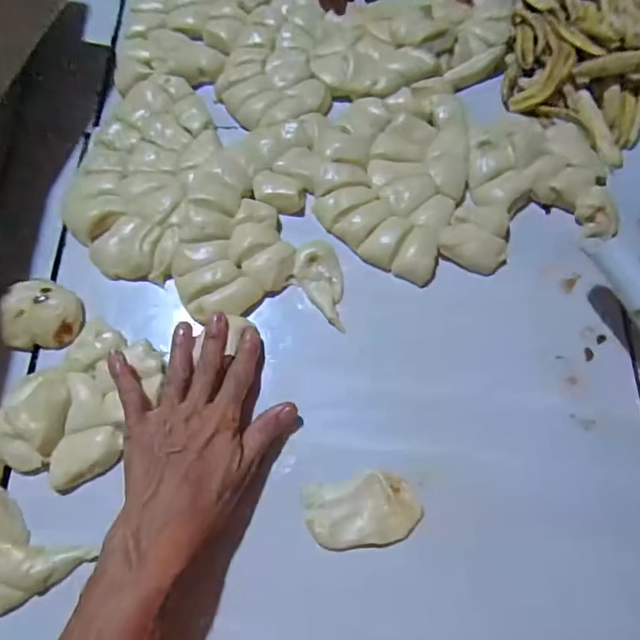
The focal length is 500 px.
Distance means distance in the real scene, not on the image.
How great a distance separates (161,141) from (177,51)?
0.116m

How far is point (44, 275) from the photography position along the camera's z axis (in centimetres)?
44.2

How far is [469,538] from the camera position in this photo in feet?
1.333

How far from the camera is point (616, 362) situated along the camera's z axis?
413 mm

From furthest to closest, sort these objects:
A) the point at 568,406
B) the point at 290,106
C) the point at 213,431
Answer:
the point at 290,106 → the point at 568,406 → the point at 213,431

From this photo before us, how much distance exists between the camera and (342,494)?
0.370m

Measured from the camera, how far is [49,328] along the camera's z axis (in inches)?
16.11

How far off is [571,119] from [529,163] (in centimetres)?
7.8

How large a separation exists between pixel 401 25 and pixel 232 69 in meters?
0.179

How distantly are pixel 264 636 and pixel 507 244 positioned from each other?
0.386m

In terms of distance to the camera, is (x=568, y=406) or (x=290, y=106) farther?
(x=290, y=106)

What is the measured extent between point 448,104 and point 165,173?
28.5 cm

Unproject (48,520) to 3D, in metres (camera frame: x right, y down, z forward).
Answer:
(-0.216, 0.160, 0.394)

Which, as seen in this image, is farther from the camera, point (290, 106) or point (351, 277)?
point (290, 106)

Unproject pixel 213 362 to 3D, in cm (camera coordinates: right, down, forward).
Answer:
(-8.4, 3.4, 39.0)

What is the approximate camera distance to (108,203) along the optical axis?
454 millimetres

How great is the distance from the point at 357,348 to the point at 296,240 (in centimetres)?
11.1

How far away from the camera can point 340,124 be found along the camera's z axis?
0.480 metres

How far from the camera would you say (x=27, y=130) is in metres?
0.471

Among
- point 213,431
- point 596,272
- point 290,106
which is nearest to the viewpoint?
point 213,431

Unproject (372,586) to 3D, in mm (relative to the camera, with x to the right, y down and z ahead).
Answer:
(44, 221, 411)

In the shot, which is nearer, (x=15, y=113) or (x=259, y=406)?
(x=259, y=406)

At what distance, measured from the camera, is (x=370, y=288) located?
0.434 meters
